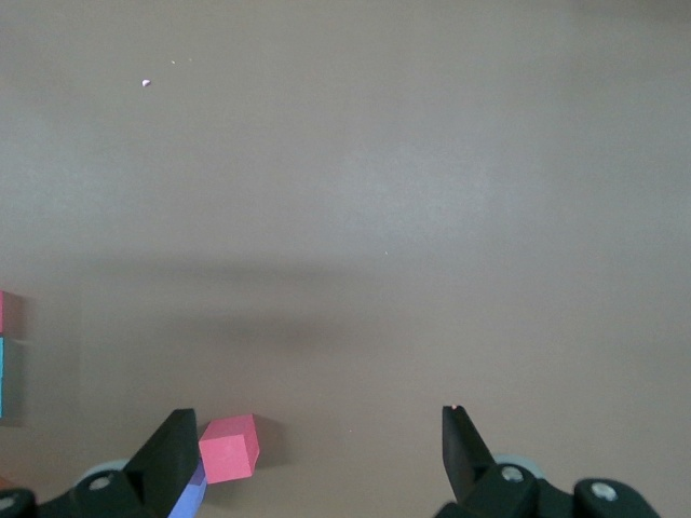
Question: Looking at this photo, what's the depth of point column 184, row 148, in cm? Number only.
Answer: 56

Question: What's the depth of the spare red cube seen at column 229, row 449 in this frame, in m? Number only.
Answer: 0.53

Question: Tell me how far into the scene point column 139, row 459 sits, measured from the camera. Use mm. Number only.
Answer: 113

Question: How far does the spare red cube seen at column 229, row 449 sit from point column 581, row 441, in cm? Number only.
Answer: 49

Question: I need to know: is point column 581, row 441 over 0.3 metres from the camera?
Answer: Yes

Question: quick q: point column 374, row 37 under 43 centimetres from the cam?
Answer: No

